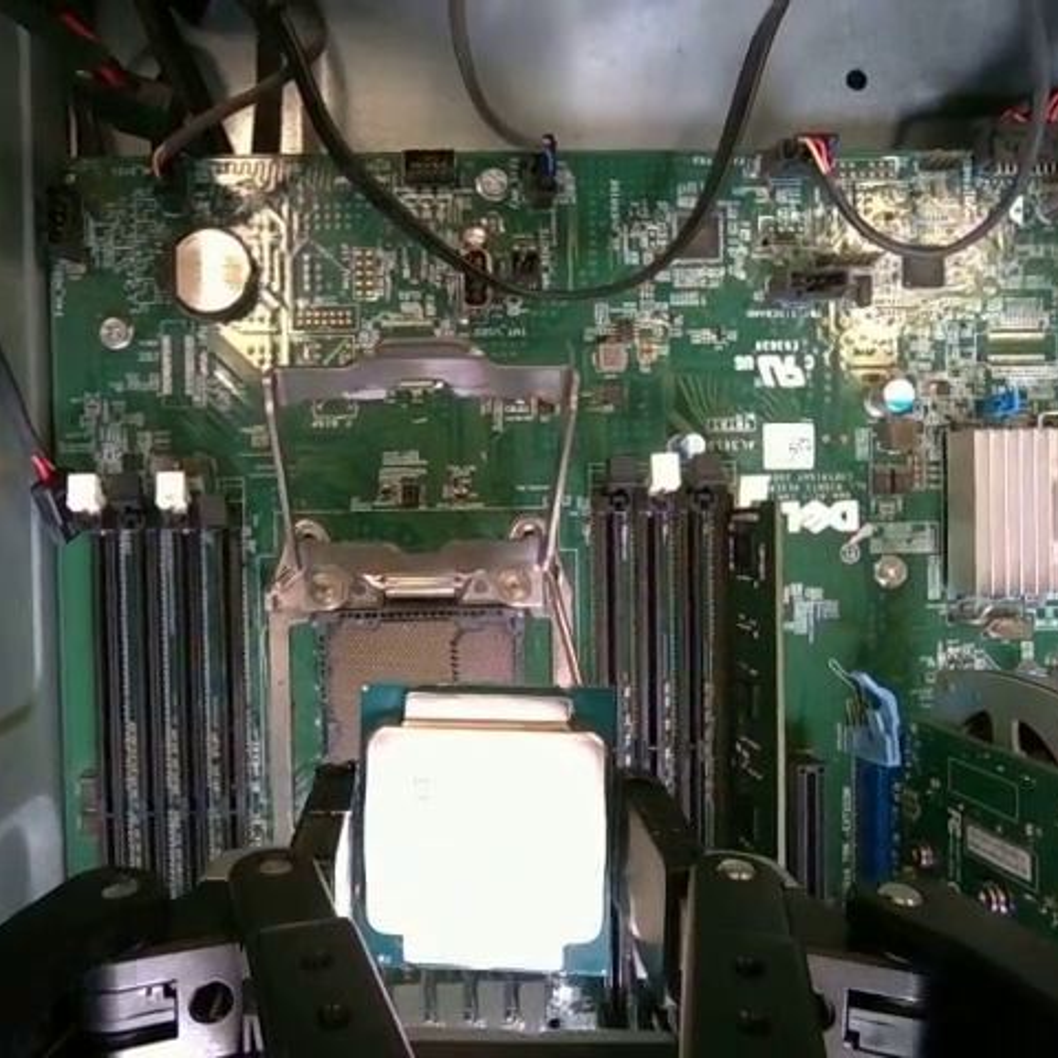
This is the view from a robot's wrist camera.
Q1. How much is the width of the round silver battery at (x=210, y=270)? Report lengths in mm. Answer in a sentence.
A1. The true width of the round silver battery at (x=210, y=270) is 21 mm.

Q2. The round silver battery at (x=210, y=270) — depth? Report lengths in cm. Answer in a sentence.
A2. The estimated depth of the round silver battery at (x=210, y=270) from the camera is 21.1 cm.

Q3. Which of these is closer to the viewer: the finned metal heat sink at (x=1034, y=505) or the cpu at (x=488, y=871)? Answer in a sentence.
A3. Looking at the finned metal heat sink at (x=1034, y=505) and the cpu at (x=488, y=871), the camera sits closer to the cpu.

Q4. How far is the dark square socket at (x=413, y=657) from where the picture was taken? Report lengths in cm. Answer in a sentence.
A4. The dark square socket at (x=413, y=657) appears at a camera distance of 21.5 cm.

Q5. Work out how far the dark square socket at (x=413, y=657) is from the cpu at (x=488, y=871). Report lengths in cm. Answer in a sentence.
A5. The segment joining the dark square socket at (x=413, y=657) and the cpu at (x=488, y=871) has a length of 8.1 cm.

